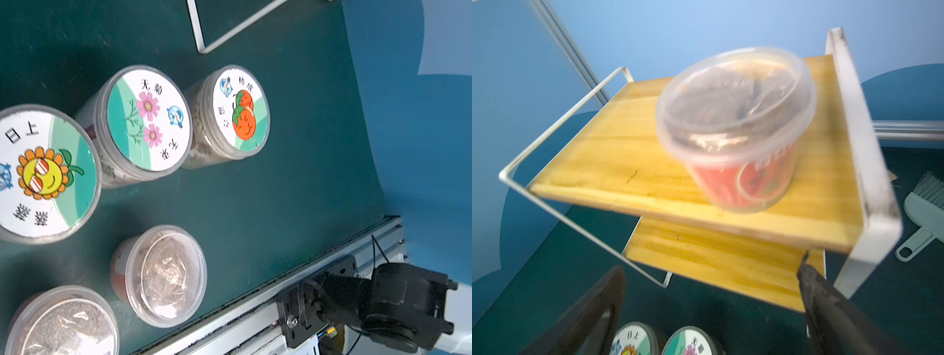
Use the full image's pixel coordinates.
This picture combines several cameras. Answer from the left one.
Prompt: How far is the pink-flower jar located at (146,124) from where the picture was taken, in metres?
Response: 0.244 metres

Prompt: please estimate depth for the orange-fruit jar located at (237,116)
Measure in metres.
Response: 0.320 metres

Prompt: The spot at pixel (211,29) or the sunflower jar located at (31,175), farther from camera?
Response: the spot at pixel (211,29)

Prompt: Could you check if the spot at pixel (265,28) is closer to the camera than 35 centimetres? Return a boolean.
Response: false

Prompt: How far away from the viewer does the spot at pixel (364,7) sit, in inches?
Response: 27.3 inches

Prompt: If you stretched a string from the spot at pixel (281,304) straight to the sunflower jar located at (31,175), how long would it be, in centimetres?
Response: 37.0 centimetres

